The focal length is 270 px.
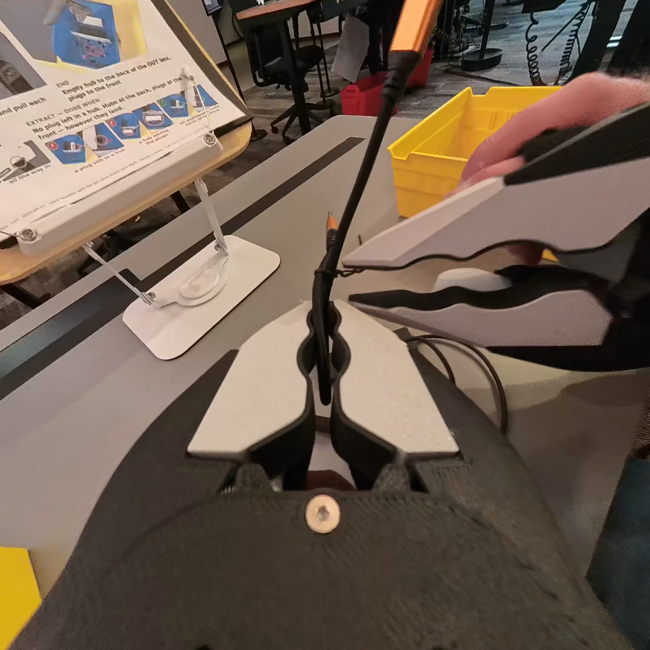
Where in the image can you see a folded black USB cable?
[355,197]

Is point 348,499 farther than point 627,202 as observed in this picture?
No

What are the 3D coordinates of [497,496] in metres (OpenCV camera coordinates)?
(0.035, 0.035, 0.055)

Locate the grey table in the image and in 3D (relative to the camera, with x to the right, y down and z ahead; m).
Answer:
[88,404], at (-0.295, 0.099, 0.340)

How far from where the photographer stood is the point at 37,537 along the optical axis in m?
0.26

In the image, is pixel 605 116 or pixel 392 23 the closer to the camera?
pixel 605 116

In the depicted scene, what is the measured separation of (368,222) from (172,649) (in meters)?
0.47

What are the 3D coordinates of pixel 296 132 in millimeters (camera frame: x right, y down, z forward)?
(-285, -1946, 2753)

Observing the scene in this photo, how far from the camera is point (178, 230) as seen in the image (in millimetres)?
561

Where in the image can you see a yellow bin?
(450, 151)

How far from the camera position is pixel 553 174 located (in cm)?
8.5

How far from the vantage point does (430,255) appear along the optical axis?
10.5 cm

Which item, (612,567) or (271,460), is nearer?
(271,460)

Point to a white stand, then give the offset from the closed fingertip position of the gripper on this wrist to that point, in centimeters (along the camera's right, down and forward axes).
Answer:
[200, 302], offset (-18.2, -2.2, 25.6)

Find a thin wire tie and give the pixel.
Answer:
(346, 271)

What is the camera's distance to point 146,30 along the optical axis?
0.965 feet

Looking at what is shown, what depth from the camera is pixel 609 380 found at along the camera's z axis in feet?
0.78

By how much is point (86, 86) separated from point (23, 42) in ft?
0.18

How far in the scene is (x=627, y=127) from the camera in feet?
0.25

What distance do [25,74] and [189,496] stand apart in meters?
0.41

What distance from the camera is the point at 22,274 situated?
0.25 m

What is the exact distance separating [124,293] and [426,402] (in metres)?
0.55
